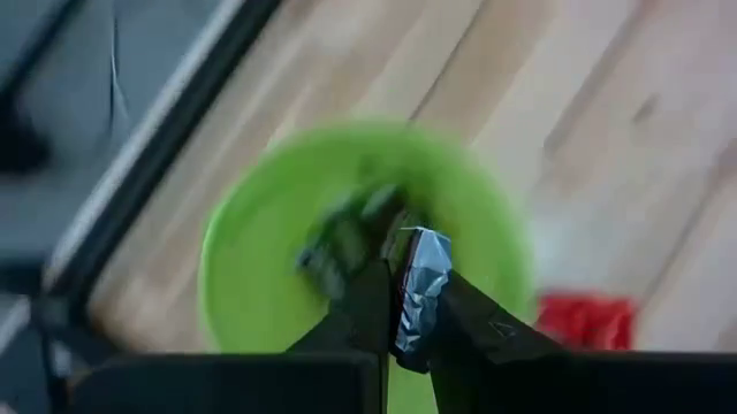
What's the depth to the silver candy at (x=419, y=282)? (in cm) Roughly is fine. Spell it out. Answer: Eight centimetres
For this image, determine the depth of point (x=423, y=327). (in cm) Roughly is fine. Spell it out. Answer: Eight centimetres
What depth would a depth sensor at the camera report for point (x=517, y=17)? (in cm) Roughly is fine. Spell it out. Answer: Twenty-eight centimetres
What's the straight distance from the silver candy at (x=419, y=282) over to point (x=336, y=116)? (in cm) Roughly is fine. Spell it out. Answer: Twenty-three centimetres
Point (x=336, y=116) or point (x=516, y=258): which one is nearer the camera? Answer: Point (x=516, y=258)
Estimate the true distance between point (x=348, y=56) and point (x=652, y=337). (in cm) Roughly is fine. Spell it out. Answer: Thirty-one centimetres
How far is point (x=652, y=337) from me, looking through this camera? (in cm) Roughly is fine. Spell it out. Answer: Twenty-six centimetres
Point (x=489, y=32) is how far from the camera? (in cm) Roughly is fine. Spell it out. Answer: Twenty-eight centimetres
